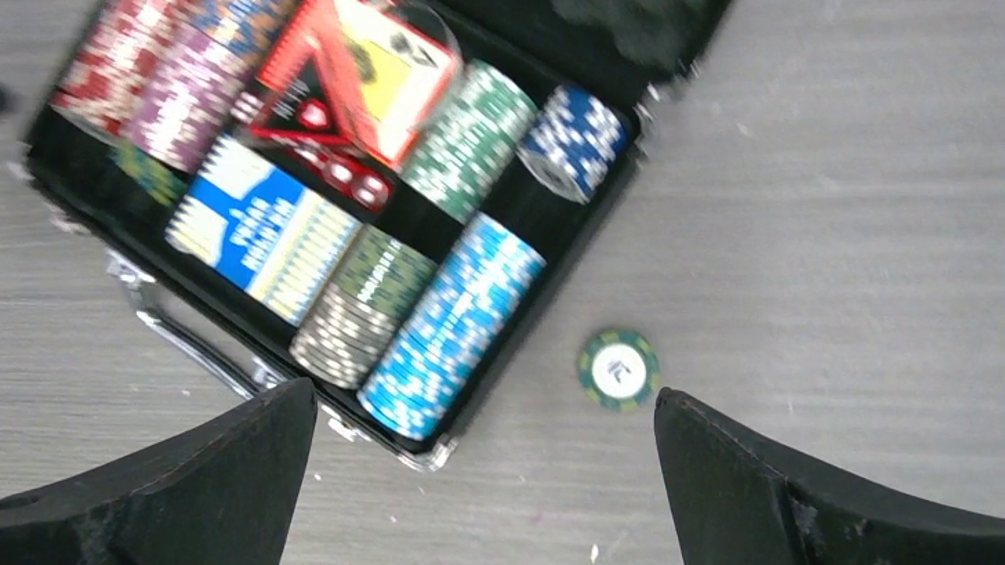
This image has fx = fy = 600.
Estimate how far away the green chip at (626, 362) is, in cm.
30.8
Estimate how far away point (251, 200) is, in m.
0.315
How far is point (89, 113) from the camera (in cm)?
31.3
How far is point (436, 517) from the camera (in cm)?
32.9
